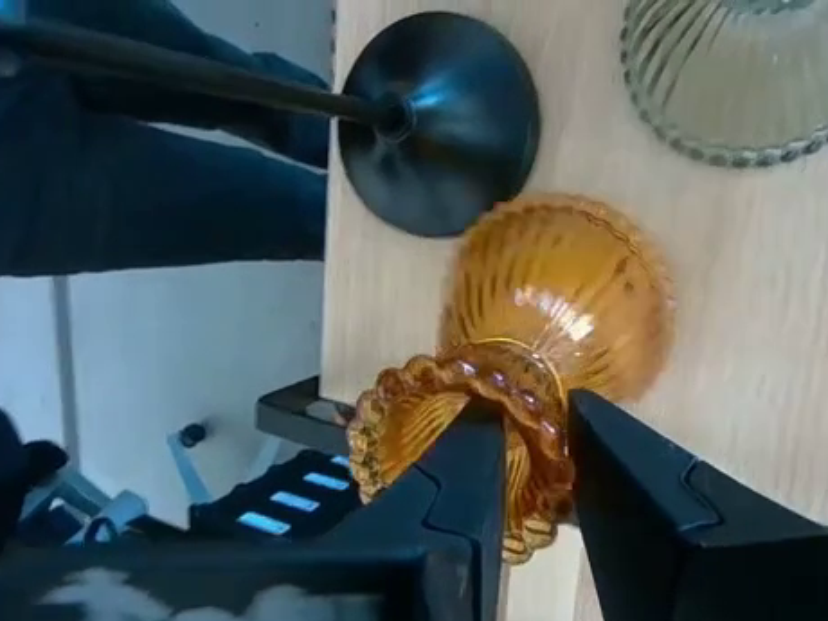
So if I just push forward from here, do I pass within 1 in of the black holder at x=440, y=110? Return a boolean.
False
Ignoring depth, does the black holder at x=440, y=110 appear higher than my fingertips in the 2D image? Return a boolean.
True.
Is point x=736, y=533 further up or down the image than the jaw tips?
Point x=736, y=533 is further down in the image.
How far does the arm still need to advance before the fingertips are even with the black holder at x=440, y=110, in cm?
I'd say 7 cm.
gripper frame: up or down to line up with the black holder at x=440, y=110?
Go up.
